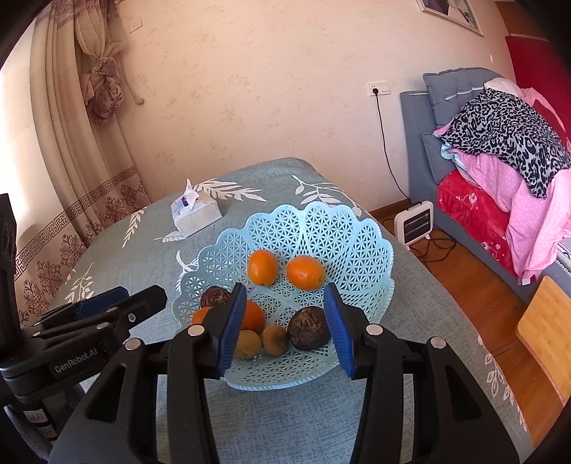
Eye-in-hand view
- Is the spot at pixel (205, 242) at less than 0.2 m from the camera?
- No
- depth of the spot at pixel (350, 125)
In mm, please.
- Approximately 1161 mm
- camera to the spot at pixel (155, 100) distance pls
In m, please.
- Approximately 0.888 m
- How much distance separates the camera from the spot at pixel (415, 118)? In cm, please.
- Approximately 107.4 cm
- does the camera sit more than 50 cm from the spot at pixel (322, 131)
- Yes
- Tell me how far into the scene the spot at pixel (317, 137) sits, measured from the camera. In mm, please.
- Approximately 1171 mm
